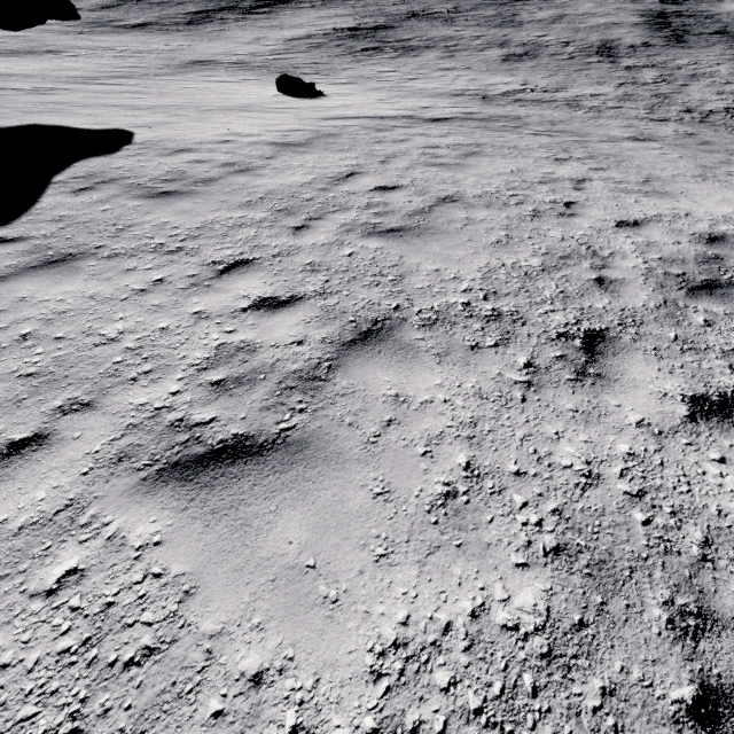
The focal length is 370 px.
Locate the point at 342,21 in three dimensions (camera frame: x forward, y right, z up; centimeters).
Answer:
(4016, -270, 3783)

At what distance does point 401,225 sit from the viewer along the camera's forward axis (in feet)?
18.3

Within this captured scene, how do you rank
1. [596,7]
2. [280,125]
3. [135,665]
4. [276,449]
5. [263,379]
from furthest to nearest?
[596,7], [280,125], [263,379], [276,449], [135,665]

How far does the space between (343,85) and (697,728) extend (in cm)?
2662

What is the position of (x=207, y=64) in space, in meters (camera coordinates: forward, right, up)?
(26.31, -11.47, 21.67)

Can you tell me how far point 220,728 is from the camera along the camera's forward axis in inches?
60.2

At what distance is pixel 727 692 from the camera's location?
170 centimetres

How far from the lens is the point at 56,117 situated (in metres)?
10.5

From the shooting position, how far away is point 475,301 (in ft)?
13.5

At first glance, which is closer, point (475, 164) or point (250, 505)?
point (250, 505)

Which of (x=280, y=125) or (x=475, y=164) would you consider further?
(x=280, y=125)

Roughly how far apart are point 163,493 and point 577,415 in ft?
9.97

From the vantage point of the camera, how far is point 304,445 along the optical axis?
2.59 meters

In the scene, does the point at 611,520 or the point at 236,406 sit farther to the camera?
the point at 236,406

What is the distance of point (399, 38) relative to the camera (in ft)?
114

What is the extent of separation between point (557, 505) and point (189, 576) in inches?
86.9

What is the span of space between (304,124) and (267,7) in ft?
167

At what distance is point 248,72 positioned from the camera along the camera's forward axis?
23.9 metres

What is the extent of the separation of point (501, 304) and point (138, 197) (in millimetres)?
6130

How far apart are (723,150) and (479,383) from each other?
57.0 ft

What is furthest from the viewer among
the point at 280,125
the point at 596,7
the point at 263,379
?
the point at 596,7

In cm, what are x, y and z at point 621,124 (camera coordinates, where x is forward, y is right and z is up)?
(1582, 1095, 1046)

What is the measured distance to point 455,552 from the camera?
6.89 feet
